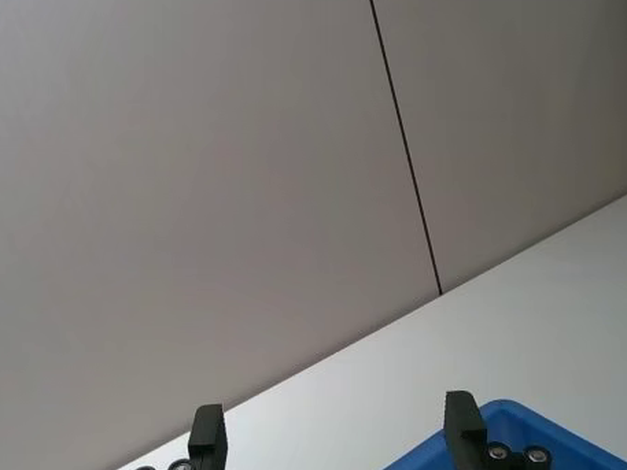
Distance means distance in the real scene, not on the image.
dist the spot at 517,26 to the spot at 373,372? Answer in a sentence.

They're about 451mm apart.

Now find how far the spot at 334,313 is from the spot at 365,448. Tell me briefly.

Best guess: 179mm.

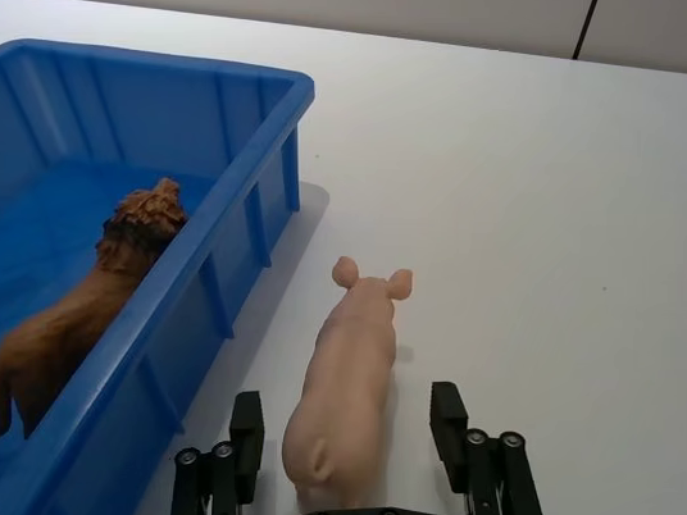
dist the pink pig at 355,365 to the spot at 436,173? Answer in a sentence.

They're about 197mm apart.

Now find how far the white table at 541,223 is from the blue box at 246,194. Tell me briefly.

Best guess: 178mm.

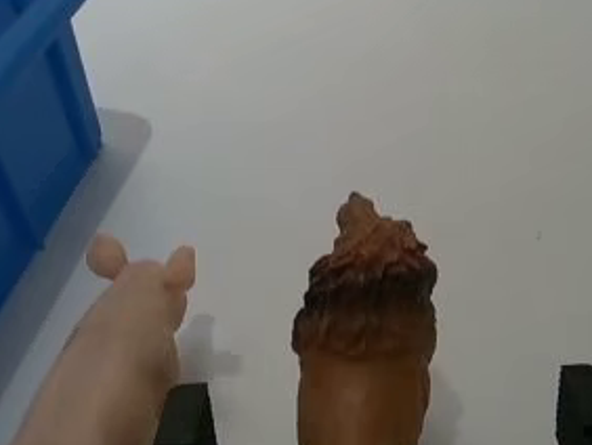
dist the spot at 423,215 to the pale pink pig at 91,395? Answer in a sentence.

They're about 141mm apart.

Now find how far the reddish-brown lion at 366,357 is from the spot at 517,401. Tell me briefly.

Best guess: 79mm.

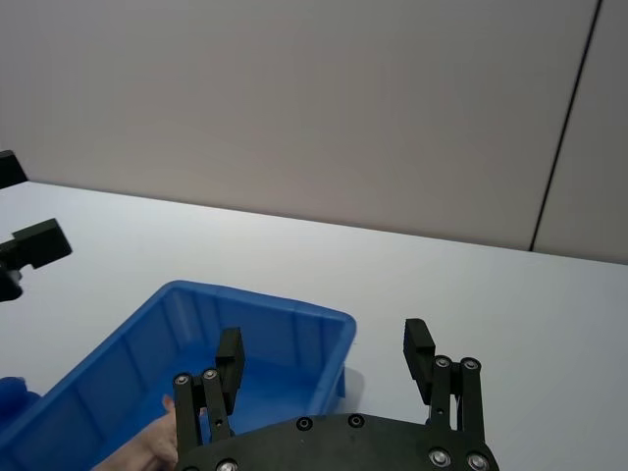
dist the pig at 148,450 to the spot at 313,382? Answer in a sentence.

They're about 136mm apart.

Now find how far the spot at 72,449 is from the spot at 582,422. Tell me briefly.

Best guess: 374mm.

